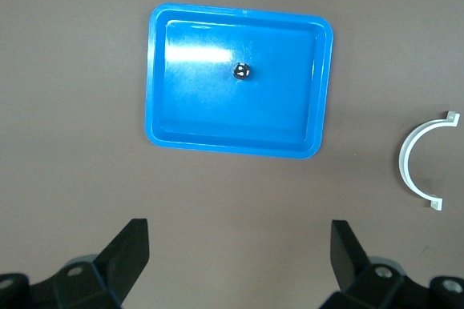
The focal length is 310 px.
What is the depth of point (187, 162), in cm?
62.0
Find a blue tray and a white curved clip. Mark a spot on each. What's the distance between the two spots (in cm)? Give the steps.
Blue tray: pixel (237, 85), depth ≈ 60.0 cm
White curved clip: pixel (453, 117), depth ≈ 59.1 cm
Offset across the image ≈ 41.8 cm
Depth offset = 60.0 - 59.1 = 0.9 cm
Total distance = √(offset across the image² + depth offset²) = √(41.8² + 0.9²) = 41.8 cm
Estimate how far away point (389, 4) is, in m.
0.582
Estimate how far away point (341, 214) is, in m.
0.639
